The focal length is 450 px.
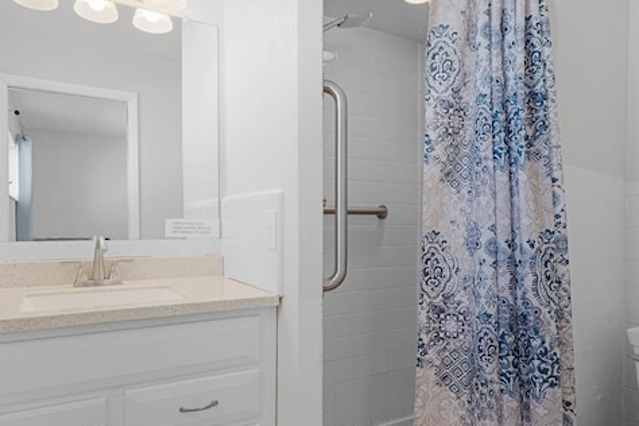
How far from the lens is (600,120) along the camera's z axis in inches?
64.2

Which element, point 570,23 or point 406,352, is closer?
point 570,23

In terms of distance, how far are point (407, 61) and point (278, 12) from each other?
58.2 inches

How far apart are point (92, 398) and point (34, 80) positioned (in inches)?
46.1

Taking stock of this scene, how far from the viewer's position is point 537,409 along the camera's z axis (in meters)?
1.29

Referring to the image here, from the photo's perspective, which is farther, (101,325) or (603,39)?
(603,39)

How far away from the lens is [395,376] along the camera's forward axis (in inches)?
102

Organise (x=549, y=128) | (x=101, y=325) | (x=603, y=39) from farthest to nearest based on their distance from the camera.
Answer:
(x=603, y=39) > (x=549, y=128) > (x=101, y=325)

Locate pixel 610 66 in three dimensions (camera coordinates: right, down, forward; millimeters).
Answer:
(1039, -523, 1667)

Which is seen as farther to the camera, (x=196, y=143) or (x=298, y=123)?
(x=196, y=143)

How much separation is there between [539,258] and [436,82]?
0.62 metres

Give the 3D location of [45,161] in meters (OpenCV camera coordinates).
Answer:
(-1.01, -0.19, 1.66)

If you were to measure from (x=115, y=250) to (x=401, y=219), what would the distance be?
156cm

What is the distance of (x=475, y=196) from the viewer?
1383 mm

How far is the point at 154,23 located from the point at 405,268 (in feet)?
5.86

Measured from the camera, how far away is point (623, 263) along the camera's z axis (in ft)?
5.62

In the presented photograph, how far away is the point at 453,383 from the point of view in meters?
1.37

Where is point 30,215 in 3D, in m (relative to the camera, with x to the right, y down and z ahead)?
(-1.04, 0.01, 1.61)

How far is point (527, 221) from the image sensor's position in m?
1.32

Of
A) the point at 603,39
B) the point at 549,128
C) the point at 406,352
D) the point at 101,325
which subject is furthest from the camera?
the point at 406,352

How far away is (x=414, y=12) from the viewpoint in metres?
2.42

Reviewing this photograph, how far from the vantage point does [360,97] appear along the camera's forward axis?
8.31 ft

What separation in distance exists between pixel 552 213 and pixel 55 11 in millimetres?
1847
